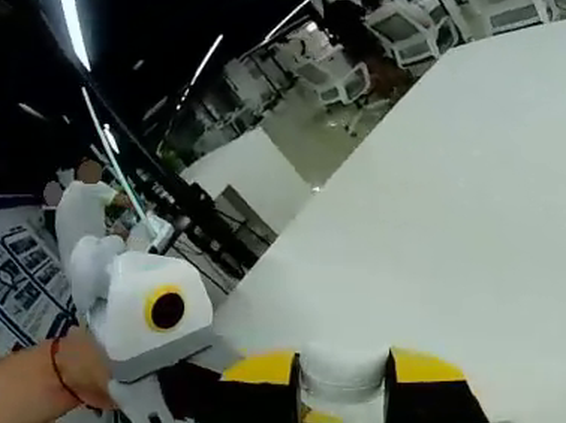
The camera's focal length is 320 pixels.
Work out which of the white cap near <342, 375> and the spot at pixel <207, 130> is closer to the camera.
The white cap near <342, 375>
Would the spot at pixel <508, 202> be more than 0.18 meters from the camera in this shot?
Yes
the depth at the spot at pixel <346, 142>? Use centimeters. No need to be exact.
308 centimeters
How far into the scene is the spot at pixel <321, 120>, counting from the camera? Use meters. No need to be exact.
4.29 meters
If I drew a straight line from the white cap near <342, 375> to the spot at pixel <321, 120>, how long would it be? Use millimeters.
4428 millimeters
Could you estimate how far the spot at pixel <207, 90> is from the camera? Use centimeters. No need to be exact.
505 centimeters
